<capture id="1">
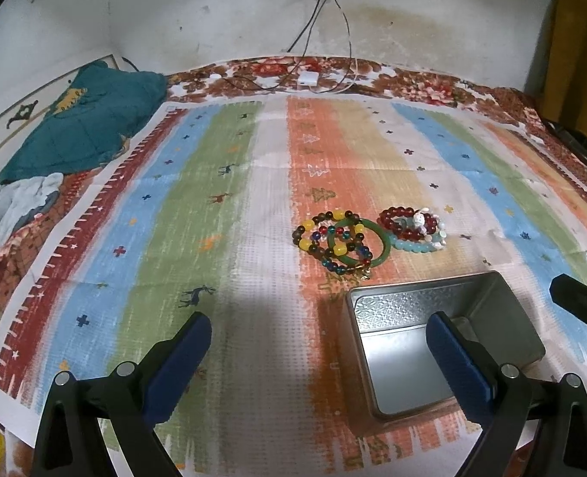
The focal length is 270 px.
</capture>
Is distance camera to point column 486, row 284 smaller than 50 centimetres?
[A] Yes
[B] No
[A] Yes
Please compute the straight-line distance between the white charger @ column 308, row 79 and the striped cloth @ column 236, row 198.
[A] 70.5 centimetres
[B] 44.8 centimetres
[A] 70.5 centimetres
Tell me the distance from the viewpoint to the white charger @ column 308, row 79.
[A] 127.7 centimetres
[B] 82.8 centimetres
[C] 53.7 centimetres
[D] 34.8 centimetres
[B] 82.8 centimetres
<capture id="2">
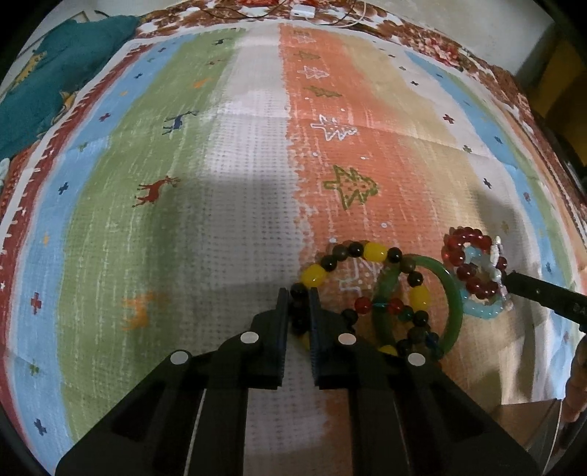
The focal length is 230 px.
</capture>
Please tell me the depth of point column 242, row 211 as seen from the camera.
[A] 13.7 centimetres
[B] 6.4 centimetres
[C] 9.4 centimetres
[A] 13.7 centimetres
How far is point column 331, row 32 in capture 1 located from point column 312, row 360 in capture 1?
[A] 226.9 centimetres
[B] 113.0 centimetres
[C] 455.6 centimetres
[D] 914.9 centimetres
[B] 113.0 centimetres
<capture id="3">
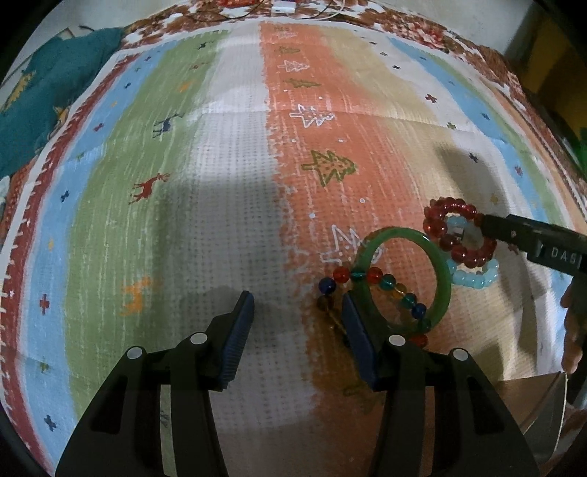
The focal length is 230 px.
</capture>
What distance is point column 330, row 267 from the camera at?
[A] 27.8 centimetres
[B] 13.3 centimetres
[B] 13.3 centimetres
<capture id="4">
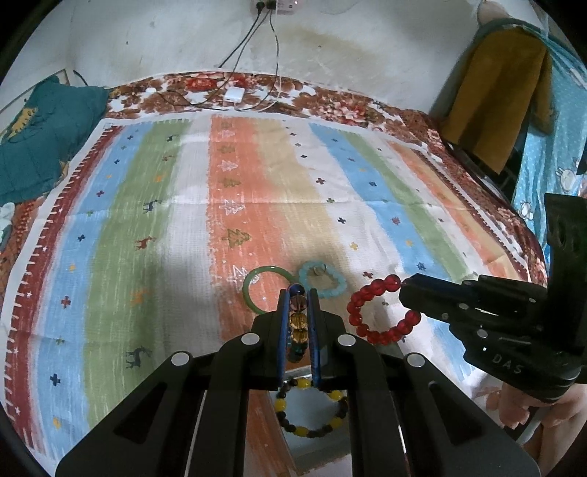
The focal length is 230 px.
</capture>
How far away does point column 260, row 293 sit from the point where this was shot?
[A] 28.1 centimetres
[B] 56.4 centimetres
[A] 28.1 centimetres
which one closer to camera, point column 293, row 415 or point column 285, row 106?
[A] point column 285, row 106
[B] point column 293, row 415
[B] point column 293, row 415
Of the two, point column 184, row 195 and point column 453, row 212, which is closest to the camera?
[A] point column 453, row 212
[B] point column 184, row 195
[B] point column 184, row 195
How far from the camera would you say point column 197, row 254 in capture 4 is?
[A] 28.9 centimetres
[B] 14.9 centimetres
[A] 28.9 centimetres
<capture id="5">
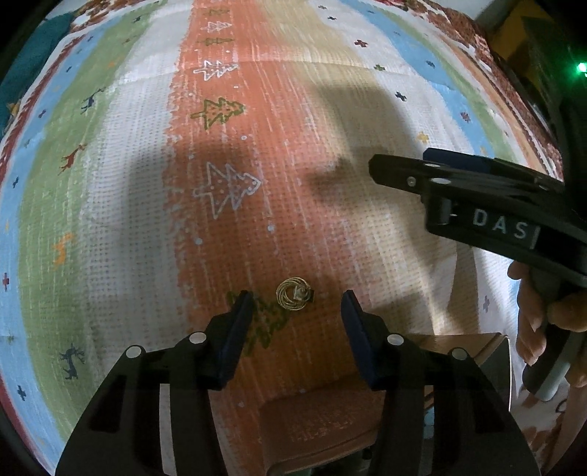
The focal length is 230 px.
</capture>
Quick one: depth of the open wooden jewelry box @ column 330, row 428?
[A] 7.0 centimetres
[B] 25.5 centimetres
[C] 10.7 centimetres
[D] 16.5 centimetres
[A] 7.0 centimetres
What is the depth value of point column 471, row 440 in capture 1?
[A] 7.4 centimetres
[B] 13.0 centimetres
[B] 13.0 centimetres
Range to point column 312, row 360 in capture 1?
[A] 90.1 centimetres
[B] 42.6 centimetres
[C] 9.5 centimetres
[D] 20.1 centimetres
[D] 20.1 centimetres
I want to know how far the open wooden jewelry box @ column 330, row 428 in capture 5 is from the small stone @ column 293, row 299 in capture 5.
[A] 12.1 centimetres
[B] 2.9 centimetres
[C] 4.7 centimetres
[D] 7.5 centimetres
[D] 7.5 centimetres
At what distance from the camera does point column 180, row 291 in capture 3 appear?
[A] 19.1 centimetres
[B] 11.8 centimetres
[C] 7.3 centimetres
[B] 11.8 centimetres
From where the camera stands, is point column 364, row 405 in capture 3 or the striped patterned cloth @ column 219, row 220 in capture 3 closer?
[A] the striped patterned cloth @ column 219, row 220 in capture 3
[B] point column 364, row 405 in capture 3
[B] point column 364, row 405 in capture 3
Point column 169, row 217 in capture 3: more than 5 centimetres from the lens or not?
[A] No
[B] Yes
[B] Yes
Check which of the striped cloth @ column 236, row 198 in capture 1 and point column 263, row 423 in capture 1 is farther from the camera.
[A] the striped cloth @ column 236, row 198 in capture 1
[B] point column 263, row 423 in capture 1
[A] the striped cloth @ column 236, row 198 in capture 1
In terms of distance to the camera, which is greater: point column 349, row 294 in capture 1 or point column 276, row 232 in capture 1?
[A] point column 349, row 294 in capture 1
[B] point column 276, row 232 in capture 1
[B] point column 276, row 232 in capture 1
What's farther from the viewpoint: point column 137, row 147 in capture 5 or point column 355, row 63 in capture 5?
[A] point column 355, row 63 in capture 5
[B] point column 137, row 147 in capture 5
[A] point column 355, row 63 in capture 5
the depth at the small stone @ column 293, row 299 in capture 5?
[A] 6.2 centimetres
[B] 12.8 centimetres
[B] 12.8 centimetres
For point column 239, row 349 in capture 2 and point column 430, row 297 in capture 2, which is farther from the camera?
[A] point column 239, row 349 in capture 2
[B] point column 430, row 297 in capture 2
[B] point column 430, row 297 in capture 2
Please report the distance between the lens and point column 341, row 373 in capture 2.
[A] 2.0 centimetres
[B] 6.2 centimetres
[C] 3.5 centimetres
[B] 6.2 centimetres
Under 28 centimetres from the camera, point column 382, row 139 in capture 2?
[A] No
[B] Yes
[B] Yes
